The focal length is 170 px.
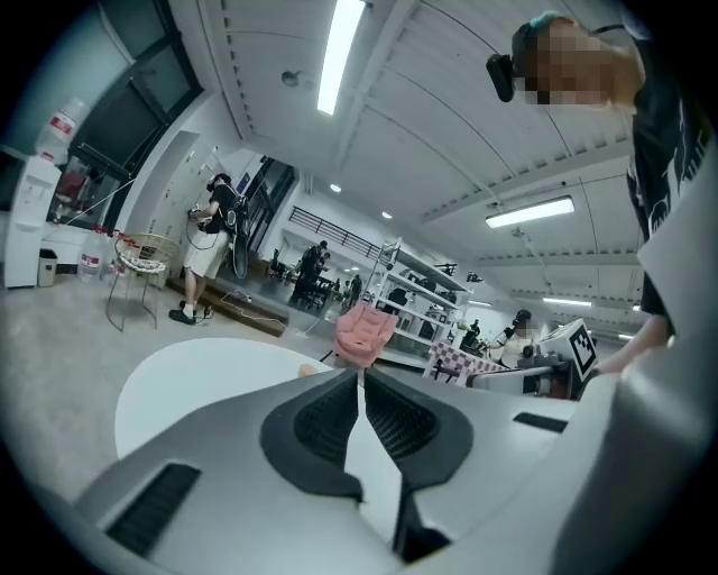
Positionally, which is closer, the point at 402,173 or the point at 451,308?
the point at 402,173

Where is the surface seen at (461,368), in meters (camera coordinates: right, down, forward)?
(1.006, 0.819, 1.429)

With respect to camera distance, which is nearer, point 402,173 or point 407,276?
point 402,173

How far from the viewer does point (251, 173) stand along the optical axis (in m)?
3.116

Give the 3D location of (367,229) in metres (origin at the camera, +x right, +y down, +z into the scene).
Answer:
(0.233, -1.720, 4.989)

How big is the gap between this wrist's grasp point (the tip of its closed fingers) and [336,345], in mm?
1871

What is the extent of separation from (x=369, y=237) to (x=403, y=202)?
2.003m

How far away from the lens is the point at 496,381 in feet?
0.444

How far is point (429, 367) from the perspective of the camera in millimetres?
1891

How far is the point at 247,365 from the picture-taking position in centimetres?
35.0

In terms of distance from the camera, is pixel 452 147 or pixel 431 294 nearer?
pixel 452 147

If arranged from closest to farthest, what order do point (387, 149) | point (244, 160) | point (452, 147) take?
1. point (452, 147)
2. point (387, 149)
3. point (244, 160)

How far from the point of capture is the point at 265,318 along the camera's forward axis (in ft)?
7.246

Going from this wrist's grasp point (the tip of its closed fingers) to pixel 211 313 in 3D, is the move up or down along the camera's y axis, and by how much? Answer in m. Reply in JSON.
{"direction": "down", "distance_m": 0.289}

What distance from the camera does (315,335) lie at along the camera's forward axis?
272.1 centimetres

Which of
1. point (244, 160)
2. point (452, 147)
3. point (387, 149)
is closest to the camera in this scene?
point (452, 147)

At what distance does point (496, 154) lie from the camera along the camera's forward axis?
4.260 feet

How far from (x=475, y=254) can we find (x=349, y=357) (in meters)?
3.856

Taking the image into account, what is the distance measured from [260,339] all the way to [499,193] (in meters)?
3.483

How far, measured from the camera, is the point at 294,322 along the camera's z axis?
2709 millimetres

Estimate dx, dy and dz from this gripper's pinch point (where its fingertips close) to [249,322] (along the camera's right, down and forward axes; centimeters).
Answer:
(-143.4, 42.3, 183.5)

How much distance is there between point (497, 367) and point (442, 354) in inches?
25.52

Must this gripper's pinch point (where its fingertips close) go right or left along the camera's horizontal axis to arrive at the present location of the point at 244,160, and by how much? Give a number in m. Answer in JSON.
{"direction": "left", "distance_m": 2.382}

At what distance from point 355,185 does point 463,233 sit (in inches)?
94.91

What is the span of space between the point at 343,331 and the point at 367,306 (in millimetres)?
641

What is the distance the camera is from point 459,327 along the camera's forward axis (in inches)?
74.36

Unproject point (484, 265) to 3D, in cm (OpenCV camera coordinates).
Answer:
(309.1, -51.2, 364.6)
